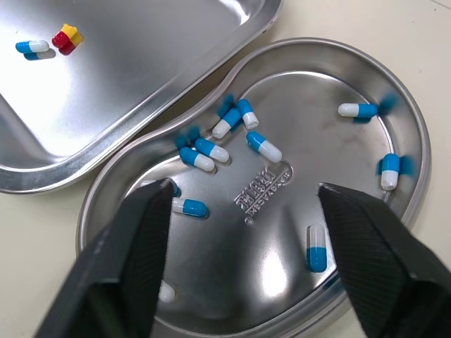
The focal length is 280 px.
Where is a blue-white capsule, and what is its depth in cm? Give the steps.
Position in the image: (257, 142)
Edge pixels: (247, 134), (279, 160)
Size in the image = sqrt((279 - 247)^2 + (160 - 134)^2) = 41 px
Physical size ≈ 2.3 cm
Depth = focal length * physical size / size in the image = 280 * 2.3 / 41 = 15.7 cm
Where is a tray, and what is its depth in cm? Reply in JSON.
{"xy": [74, 107], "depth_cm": 17.4}
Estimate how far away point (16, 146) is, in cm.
15.7
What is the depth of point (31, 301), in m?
0.13
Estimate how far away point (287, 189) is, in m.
0.14
